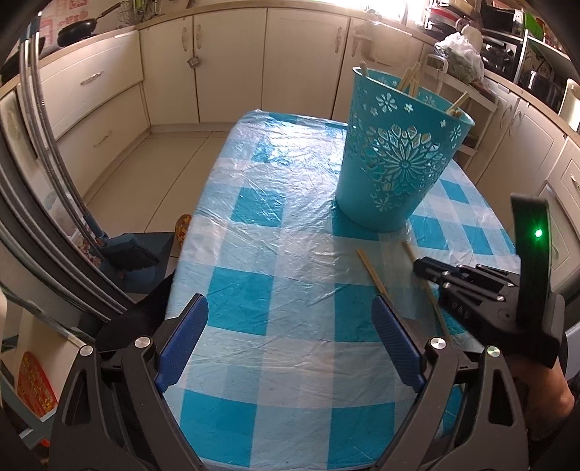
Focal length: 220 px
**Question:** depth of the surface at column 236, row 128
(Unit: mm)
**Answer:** 353

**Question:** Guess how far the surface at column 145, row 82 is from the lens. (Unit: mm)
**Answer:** 854

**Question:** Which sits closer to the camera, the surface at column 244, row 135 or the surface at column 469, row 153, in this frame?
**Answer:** surface at column 244, row 135

